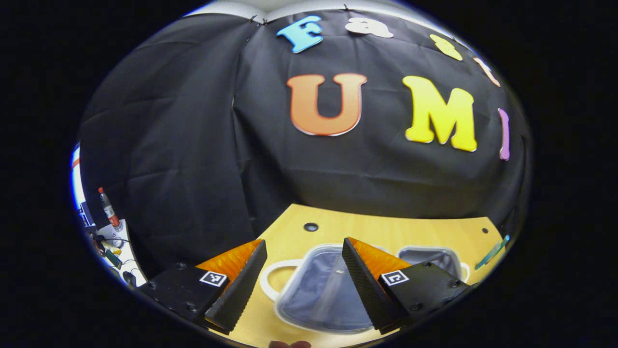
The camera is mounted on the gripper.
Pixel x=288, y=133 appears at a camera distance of 57.6 centimetres.
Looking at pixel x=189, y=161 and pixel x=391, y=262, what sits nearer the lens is pixel x=391, y=262.
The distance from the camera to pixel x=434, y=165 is 42.7 centimetres.
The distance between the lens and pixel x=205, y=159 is 49.8 centimetres.
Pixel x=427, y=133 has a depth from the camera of 40.7 centimetres.
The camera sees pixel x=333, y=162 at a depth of 55.7 centimetres.
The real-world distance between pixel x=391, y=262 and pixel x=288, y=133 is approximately 57.4 centimetres.
